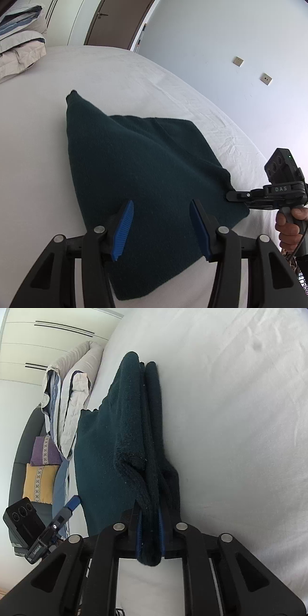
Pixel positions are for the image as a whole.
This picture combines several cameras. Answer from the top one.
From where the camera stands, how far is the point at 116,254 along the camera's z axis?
63mm

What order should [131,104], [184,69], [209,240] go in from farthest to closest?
1. [184,69]
2. [131,104]
3. [209,240]

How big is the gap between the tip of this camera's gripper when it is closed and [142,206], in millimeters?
32

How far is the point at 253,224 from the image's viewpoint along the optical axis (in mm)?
232

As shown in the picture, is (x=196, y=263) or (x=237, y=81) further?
(x=237, y=81)

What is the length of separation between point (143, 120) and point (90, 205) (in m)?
0.199

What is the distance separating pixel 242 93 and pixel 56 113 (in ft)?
4.614

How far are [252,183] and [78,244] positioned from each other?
408 millimetres

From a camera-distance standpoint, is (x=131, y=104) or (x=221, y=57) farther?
(x=221, y=57)

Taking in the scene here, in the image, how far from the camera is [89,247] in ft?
0.193

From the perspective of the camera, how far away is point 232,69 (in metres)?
1.097

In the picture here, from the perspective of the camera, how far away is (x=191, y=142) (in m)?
0.293

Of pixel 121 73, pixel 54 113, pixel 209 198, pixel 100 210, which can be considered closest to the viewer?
pixel 100 210

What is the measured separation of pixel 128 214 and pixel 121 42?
9.662 ft

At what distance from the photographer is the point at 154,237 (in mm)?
136

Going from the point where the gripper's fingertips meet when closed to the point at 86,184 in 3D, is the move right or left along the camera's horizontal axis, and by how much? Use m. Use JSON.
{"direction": "left", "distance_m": 0.080}

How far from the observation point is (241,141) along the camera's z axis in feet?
1.548

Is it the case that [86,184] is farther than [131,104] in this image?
No

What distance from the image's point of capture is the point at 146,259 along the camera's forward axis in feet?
0.391

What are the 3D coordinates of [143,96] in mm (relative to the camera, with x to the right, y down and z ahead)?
(-34, -180, 433)

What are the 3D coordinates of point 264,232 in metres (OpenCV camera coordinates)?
(0.249, 0.172, 0.221)

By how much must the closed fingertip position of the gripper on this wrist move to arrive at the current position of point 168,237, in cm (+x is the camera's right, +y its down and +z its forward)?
(0.9, 4.8, 1.3)

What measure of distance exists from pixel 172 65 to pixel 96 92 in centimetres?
169.2

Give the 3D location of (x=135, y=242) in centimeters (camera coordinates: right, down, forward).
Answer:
(-1.9, 8.9, 12.6)

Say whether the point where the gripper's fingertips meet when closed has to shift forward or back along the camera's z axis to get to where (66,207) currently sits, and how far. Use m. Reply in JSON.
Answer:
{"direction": "forward", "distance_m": 0.021}

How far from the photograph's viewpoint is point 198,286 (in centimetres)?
12.6

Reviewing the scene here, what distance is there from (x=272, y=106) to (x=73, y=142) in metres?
1.398
